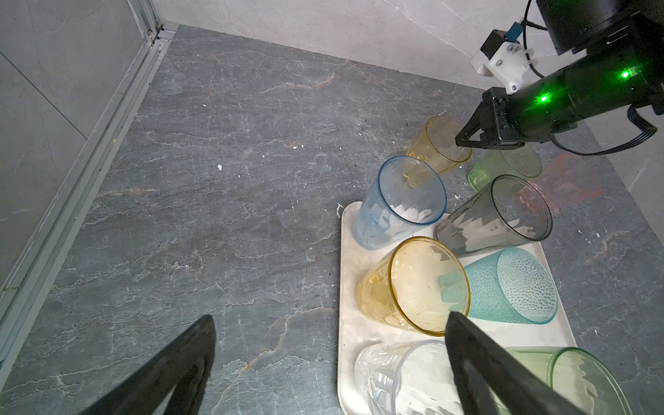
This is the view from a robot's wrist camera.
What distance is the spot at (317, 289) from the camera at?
The spot at (317, 289) sits about 0.331 m away.
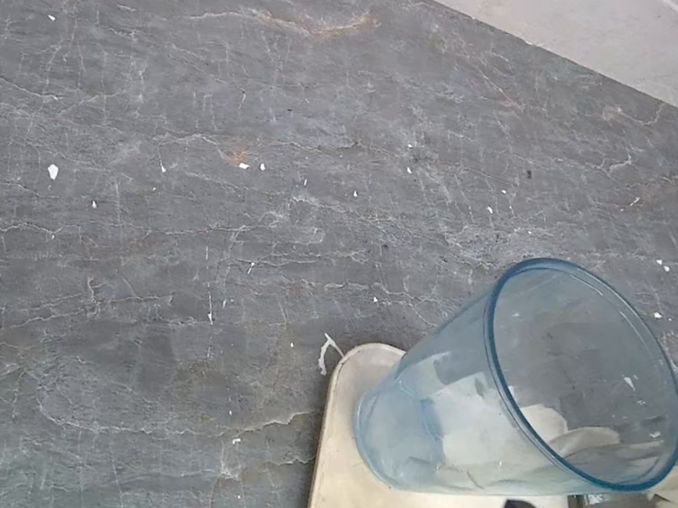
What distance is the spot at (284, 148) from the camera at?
The spot at (284, 148) sits about 0.395 m away.
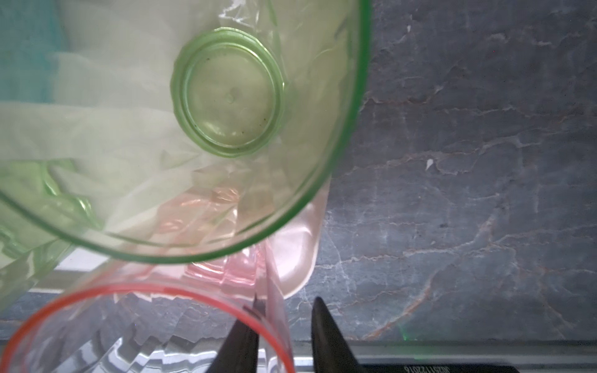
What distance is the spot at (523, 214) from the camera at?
The spot at (523, 214) sits about 0.163 m away.
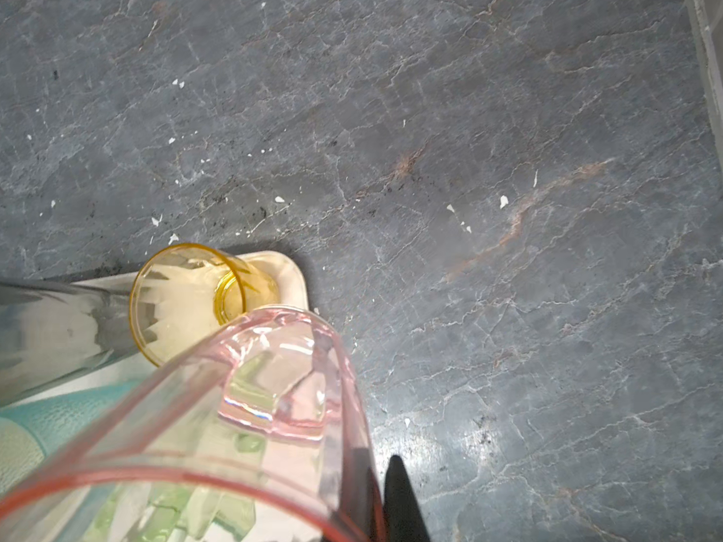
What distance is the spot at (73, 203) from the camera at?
The spot at (73, 203) sits about 0.348 m away.
